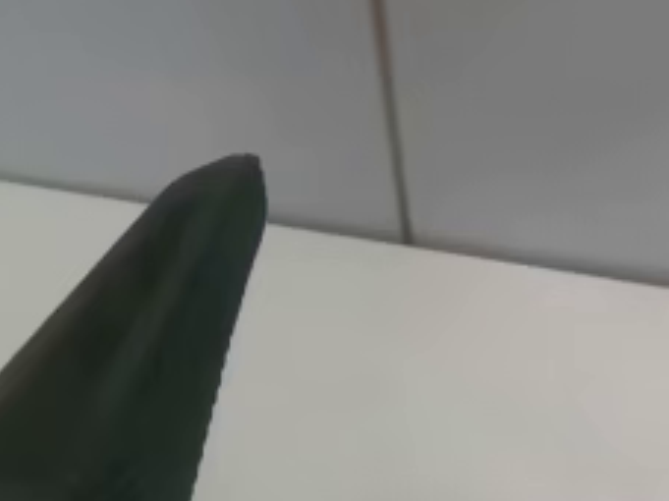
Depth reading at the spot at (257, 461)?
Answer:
12.5 in
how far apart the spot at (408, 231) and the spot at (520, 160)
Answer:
2.5 in
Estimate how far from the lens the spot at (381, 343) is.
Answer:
13.2 in
